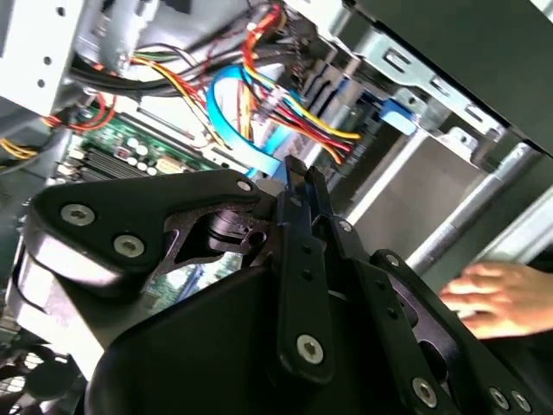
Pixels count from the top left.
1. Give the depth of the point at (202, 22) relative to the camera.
0.273 m.
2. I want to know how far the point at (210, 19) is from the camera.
0.272 m.
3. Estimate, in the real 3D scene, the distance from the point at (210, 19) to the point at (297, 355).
0.280 m.
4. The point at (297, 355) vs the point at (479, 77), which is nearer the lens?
The point at (297, 355).
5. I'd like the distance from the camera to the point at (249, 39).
0.159 m.
